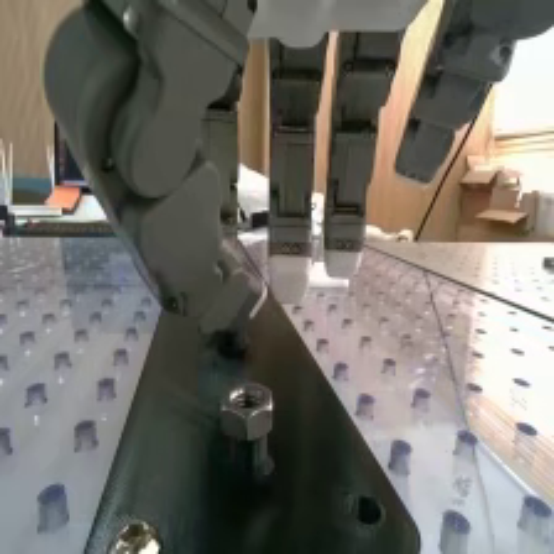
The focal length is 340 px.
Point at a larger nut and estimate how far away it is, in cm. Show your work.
Location: (246, 411)
Edges: (221, 411), (270, 411)
Size in the image = 270 − 221 = 49 px
Actual size ≈ 1.2 cm
Distance = focal length × actual size ÷ size in the image = 340 × 1.2 ÷ 49 = 8.3 cm
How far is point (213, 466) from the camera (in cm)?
8.7
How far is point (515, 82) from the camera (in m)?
3.160
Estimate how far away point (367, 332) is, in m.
0.193
